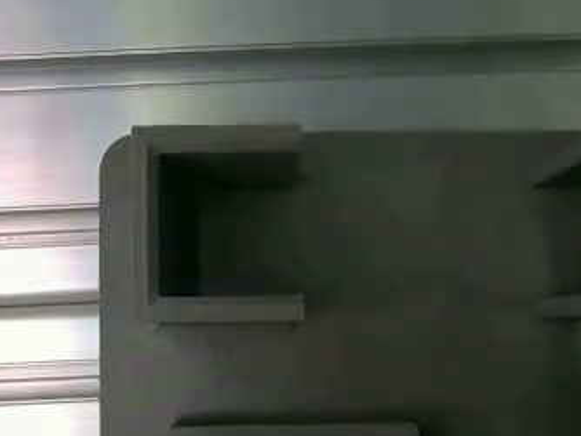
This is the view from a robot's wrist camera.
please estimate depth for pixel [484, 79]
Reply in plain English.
Pixel [484, 79] sits about 18.6 centimetres away.
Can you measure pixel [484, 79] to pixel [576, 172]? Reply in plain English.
Around 3.8 centimetres.
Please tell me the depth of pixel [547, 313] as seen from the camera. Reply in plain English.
16.8 centimetres from the camera.
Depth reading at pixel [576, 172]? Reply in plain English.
The depth is 16.2 centimetres.
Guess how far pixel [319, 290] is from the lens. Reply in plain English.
That's 17.0 centimetres.
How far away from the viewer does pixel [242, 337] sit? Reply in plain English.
Roughly 16.7 centimetres.
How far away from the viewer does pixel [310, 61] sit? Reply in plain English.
18.5 centimetres.
